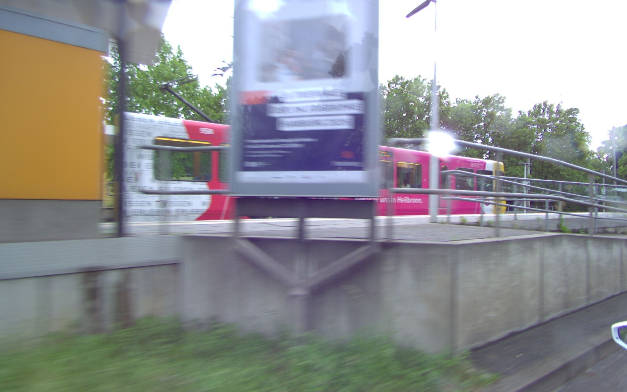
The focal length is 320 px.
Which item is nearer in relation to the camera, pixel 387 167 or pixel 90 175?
pixel 387 167

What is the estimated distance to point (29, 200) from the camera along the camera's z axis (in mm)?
2764

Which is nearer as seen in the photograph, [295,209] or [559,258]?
[295,209]

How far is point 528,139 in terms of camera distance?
3970 cm

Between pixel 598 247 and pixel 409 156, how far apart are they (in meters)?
9.49

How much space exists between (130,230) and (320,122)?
2.20 metres

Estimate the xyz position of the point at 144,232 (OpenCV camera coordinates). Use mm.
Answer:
(-1743, 335, 3267)

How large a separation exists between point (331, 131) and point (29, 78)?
2.62 metres

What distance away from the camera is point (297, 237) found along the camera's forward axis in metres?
2.91

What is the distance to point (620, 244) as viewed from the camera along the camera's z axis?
16.1 ft

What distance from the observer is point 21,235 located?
8.93ft

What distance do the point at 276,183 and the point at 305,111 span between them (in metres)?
0.65

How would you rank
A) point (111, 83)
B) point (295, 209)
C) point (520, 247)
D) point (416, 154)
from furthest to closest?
1. point (416, 154)
2. point (520, 247)
3. point (111, 83)
4. point (295, 209)

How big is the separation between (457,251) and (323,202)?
4.07 ft

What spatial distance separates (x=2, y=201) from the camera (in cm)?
266

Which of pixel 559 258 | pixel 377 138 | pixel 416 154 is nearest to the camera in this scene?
pixel 377 138

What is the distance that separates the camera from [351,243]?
287 centimetres

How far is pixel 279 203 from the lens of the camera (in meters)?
2.84

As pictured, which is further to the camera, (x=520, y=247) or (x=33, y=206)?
(x=520, y=247)

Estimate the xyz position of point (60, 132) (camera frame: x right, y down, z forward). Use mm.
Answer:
(-2263, -565, 2850)

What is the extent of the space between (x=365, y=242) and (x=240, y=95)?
1688mm

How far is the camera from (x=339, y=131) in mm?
2764

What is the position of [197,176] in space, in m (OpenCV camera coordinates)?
(-3.86, -0.70, 10.50)
